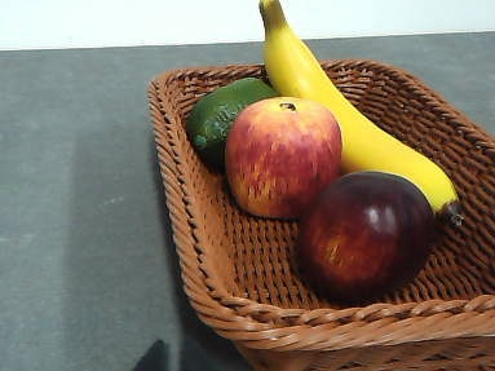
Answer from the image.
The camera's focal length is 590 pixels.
Given that the yellow banana won't move, must the green fruit at pixel (210, 120) go left or right to reach it?
Right
Is the width of the red-orange apple-like fruit at pixel (284, 137) under 3 cm? Return a boolean.
False
For the red-orange apple-like fruit at pixel (284, 137) to reach the location of the yellow banana at pixel (296, 73), what distances along the camera's left/right, up/down and forward/back are needed?
Right 2.3 cm, then up 5.6 cm, then forward 8.2 cm
